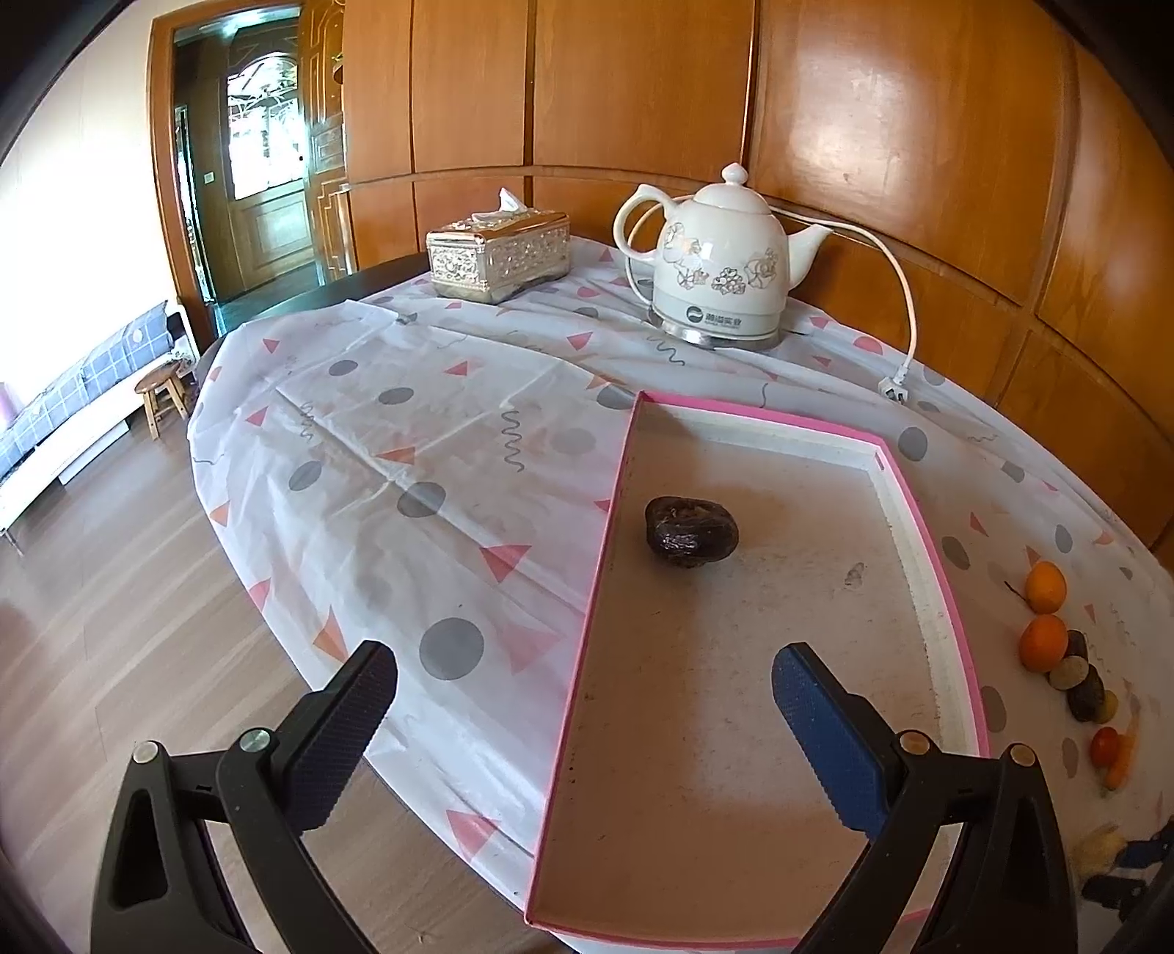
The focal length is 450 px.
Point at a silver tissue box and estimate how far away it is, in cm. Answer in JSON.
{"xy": [486, 256], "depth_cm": 46.3}
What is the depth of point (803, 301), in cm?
47.7
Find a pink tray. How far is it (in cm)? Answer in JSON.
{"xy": [690, 826], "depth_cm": 13.6}
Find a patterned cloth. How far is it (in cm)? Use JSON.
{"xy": [405, 461], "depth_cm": 28.3}
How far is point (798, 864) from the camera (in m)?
0.120
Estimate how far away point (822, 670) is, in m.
0.089
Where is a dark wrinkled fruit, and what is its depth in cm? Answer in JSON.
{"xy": [690, 531], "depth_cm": 20.4}
